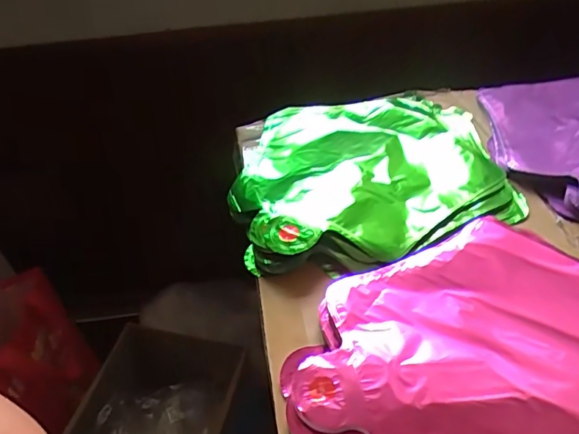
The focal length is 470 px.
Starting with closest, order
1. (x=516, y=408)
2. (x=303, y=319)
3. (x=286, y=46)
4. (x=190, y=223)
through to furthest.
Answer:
(x=516, y=408)
(x=303, y=319)
(x=286, y=46)
(x=190, y=223)

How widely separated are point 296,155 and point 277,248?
0.477 feet

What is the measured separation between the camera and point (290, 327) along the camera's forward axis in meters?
0.33

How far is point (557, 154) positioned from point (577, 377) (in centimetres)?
25.5

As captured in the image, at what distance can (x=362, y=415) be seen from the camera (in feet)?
0.86

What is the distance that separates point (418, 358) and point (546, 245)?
0.498 feet

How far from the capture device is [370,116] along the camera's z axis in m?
0.54

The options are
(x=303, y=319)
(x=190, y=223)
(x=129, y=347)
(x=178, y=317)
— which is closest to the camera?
(x=303, y=319)

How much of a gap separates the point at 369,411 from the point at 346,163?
9.84 inches

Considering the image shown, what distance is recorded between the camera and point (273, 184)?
0.44 m

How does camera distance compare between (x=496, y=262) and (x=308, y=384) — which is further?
(x=496, y=262)

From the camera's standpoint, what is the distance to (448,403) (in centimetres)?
26.5

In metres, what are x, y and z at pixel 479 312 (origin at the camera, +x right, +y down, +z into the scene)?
(0.129, 0.065, 0.318)

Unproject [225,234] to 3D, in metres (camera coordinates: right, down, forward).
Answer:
(-0.141, 0.040, 1.036)

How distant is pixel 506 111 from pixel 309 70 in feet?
1.43

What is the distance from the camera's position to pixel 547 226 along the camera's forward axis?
39.0cm

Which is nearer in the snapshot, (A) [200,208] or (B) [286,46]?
(B) [286,46]

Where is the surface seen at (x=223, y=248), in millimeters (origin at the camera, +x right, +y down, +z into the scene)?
(-154, 74, 1096)

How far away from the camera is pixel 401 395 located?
0.27 metres

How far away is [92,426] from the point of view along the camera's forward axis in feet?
2.56

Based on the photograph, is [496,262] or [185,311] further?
[185,311]

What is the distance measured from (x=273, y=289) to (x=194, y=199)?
54.4 cm

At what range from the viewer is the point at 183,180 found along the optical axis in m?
0.78
